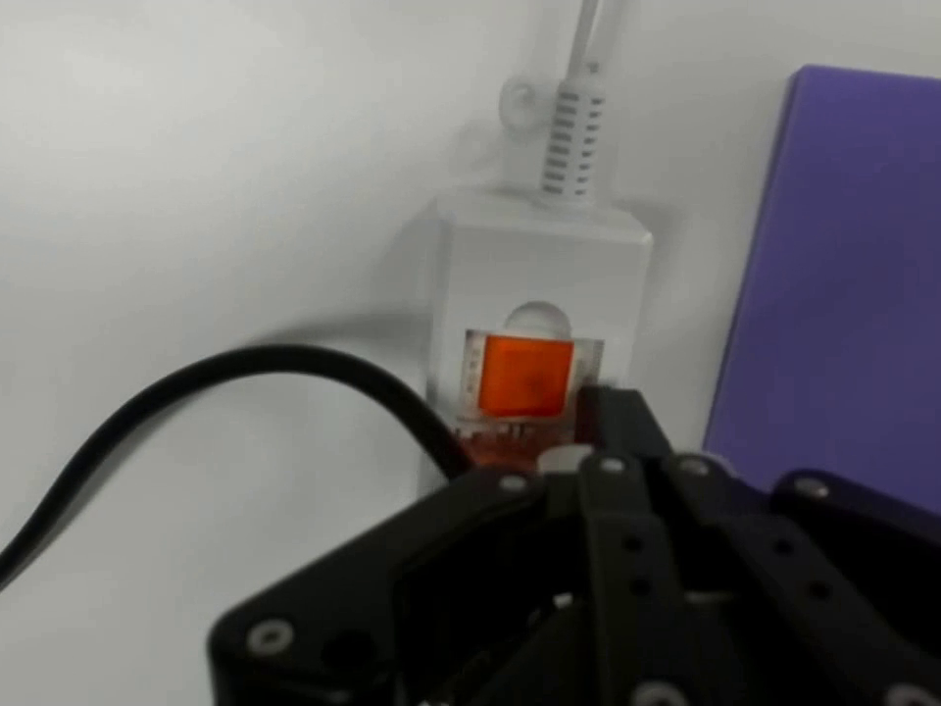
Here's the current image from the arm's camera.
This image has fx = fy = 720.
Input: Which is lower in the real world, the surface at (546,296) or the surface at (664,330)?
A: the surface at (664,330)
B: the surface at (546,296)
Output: A
